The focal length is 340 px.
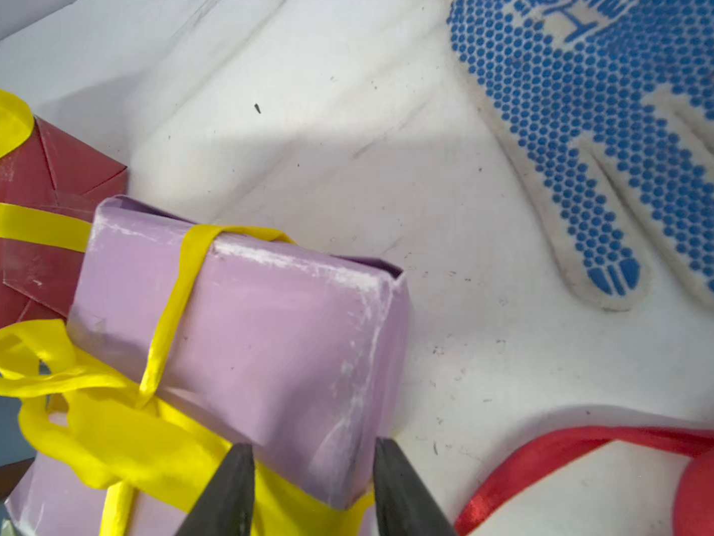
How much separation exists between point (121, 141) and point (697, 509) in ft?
1.176

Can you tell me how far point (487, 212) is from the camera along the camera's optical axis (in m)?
0.167

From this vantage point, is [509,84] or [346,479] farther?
[509,84]

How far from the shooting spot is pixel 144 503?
0.346 ft

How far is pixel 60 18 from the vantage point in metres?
0.297

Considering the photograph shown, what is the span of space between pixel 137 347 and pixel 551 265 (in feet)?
0.557

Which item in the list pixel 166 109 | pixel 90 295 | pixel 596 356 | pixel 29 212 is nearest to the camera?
pixel 90 295

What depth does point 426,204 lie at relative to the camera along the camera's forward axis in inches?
6.87

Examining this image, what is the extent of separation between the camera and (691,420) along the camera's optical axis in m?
0.139

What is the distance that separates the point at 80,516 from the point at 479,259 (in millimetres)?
189

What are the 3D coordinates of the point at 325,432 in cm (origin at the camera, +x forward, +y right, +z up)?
(9.3, -0.9, -4.2)

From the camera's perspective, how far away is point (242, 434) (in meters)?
0.099

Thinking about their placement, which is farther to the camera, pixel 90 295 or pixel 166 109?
pixel 166 109

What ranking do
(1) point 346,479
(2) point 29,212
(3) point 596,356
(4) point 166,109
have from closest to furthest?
(1) point 346,479 → (3) point 596,356 → (2) point 29,212 → (4) point 166,109

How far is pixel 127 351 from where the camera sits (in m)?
0.116

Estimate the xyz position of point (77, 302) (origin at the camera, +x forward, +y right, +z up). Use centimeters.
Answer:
(12.8, -11.9, -1.4)

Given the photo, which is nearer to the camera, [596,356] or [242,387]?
[242,387]

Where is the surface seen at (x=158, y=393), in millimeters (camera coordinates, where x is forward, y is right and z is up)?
(110, -70, -41)

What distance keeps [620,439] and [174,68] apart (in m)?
0.324

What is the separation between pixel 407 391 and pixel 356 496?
0.235 ft

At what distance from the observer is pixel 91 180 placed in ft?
0.671

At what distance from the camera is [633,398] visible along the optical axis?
14.4cm

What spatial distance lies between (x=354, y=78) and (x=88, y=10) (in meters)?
0.292
